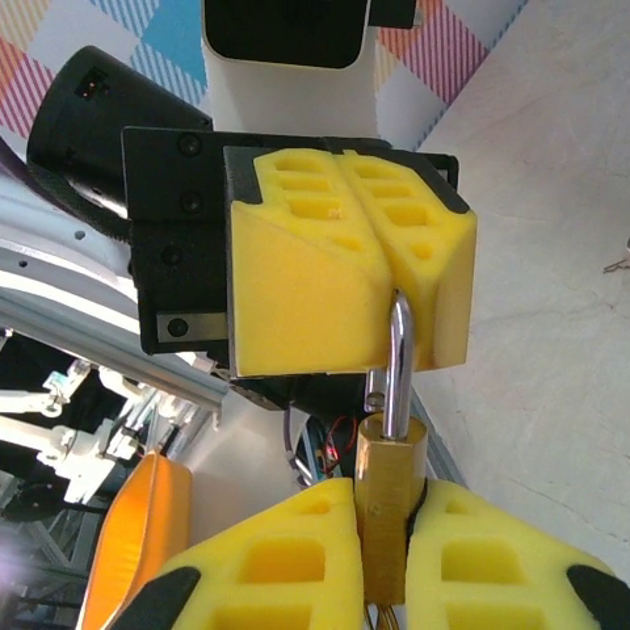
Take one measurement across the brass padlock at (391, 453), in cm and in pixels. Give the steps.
True span ≈ 4.4 cm
Opposite edges: (378, 604), (405, 299)
Apparent span = sqrt((405 - 378)^2 + (604 - 299)^2) = 306 px
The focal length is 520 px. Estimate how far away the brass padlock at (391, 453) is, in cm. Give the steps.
Depth = focal length * true span / apparent span = 520 * 4.4 / 306 = 7.5 cm
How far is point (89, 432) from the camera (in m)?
1.295
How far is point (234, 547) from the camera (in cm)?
6.8
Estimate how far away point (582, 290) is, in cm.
34.9
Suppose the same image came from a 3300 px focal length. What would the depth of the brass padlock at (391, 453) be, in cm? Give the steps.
Depth = focal length * true span / apparent span = 3300 * 4.4 / 306 = 47.5 cm
